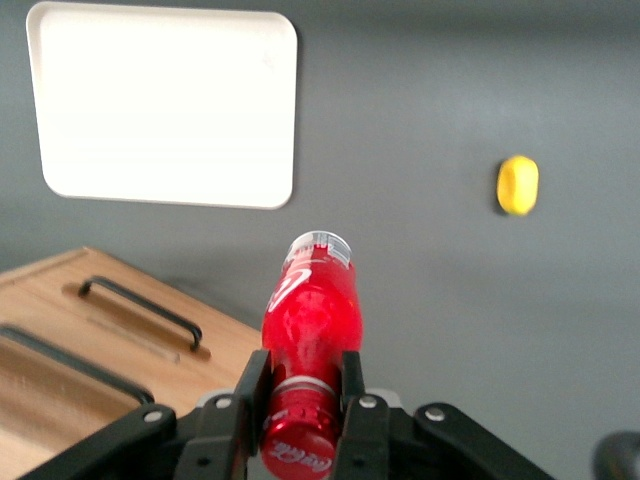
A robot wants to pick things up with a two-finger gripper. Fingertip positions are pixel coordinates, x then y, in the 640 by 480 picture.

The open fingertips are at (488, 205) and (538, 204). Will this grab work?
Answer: Yes

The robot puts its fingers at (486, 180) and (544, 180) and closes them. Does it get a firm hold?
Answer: Yes

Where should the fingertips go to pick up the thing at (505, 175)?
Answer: [[492, 181], [538, 182]]

